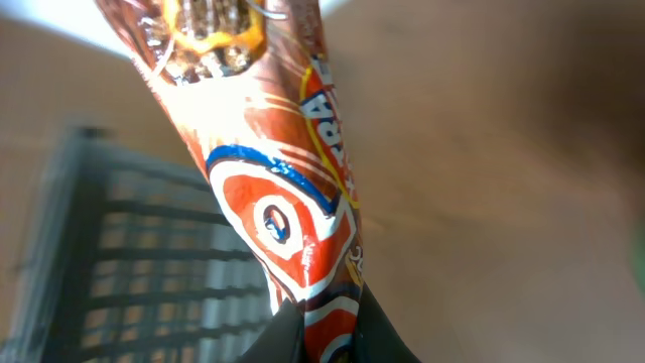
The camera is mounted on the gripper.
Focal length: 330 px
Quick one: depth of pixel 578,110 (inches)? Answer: 9.5
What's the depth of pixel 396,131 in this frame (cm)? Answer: 36.2
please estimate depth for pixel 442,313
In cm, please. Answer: 29.1
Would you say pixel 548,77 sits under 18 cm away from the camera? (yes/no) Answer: no
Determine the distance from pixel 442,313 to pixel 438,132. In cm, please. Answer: 16.9
